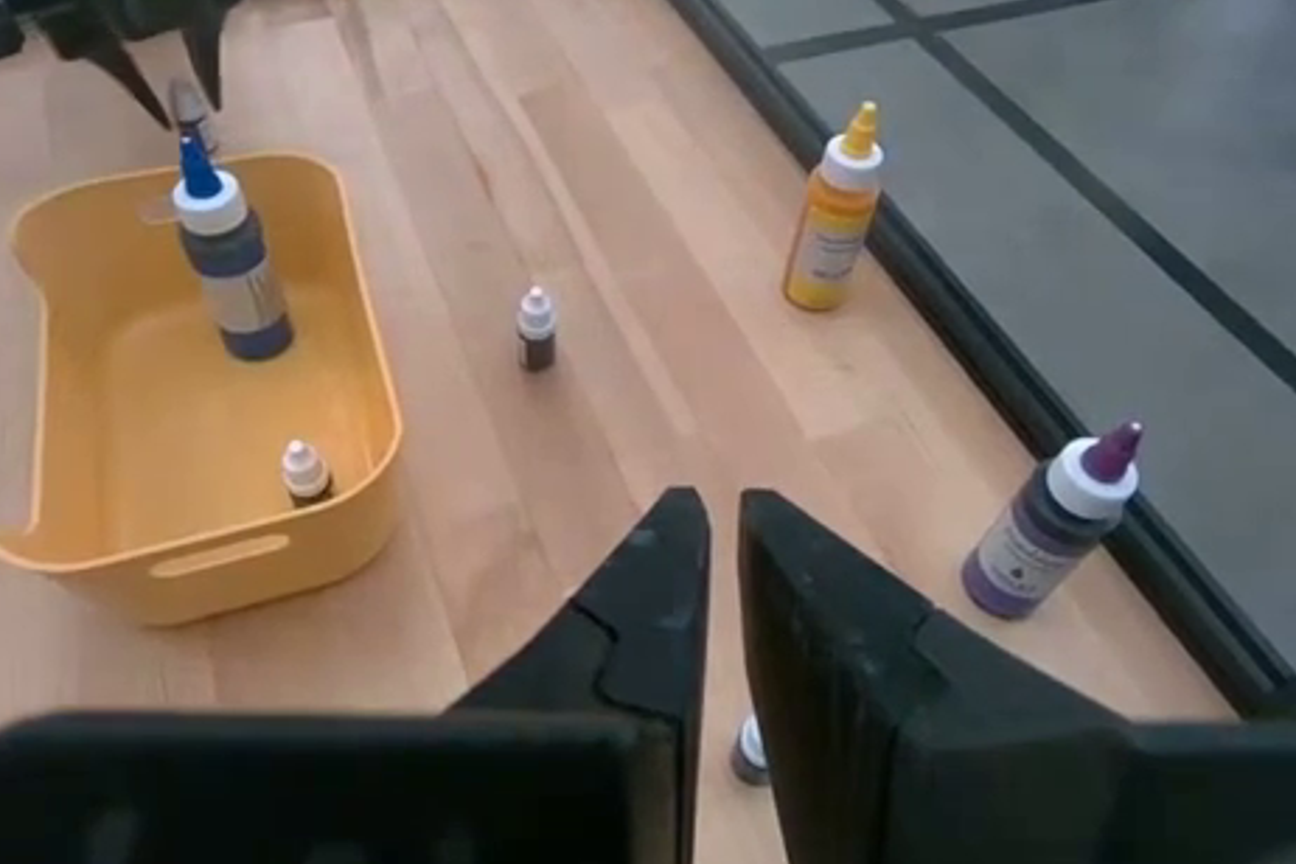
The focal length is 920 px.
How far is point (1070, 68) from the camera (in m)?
2.179
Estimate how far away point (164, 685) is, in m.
0.352
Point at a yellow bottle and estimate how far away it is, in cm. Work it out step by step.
Location: (842, 180)
Opposite edges: (805, 196), (872, 214)
Span in pixels = √((872 - 805)² + (214 - 196)²) = 69 px
True span ≈ 3.4 cm
Depth = focal length · true span / span in pixels = 920 · 3.4 / 69 = 45.3 cm
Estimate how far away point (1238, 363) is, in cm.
160.1
